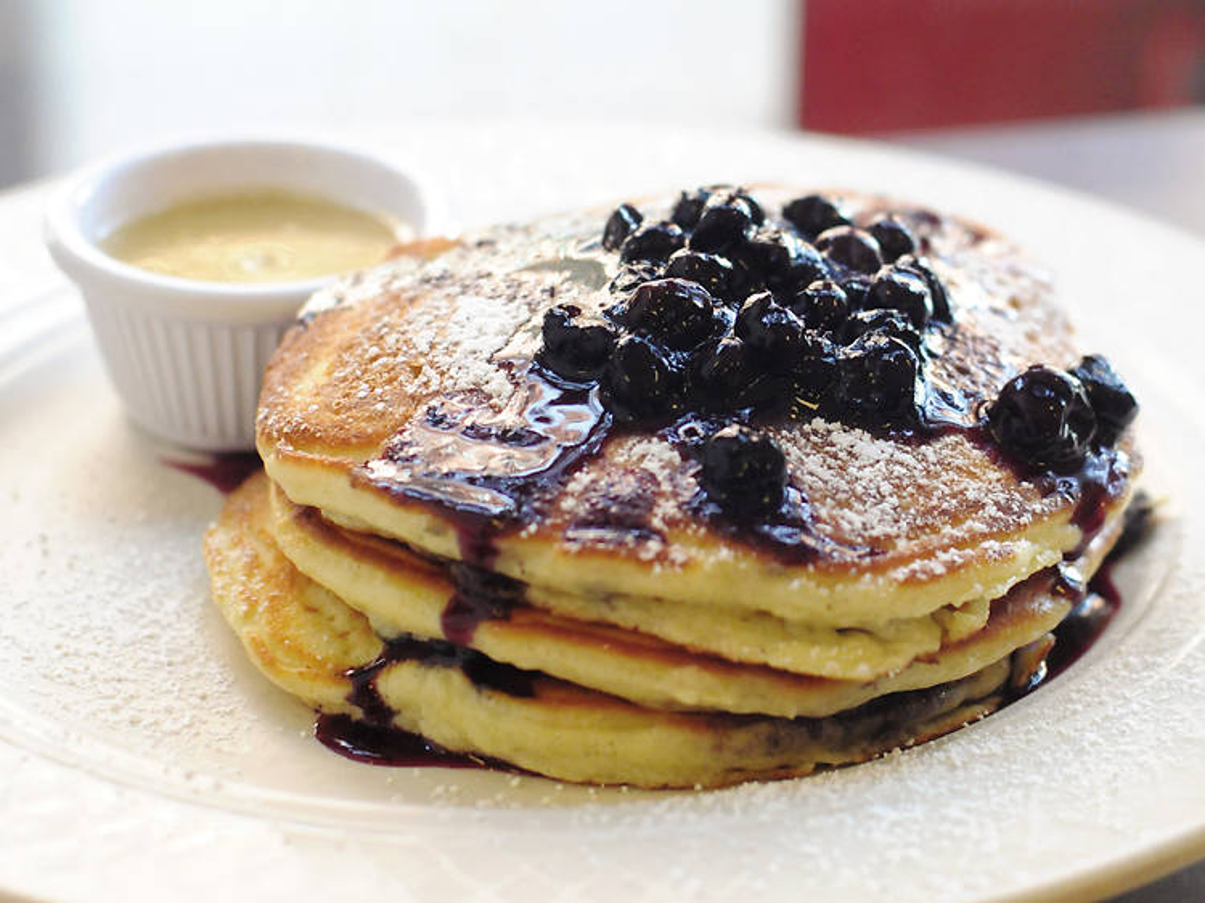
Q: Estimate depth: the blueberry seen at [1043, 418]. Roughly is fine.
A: approx. 30 centimetres
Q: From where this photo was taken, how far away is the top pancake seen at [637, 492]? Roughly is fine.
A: approx. 28 centimetres
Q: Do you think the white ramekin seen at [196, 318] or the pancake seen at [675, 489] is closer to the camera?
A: the pancake
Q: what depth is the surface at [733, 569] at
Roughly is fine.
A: approx. 27 centimetres
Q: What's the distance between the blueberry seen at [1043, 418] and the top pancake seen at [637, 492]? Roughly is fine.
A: approx. 6 centimetres
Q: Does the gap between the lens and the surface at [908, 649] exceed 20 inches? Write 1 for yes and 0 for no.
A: 0
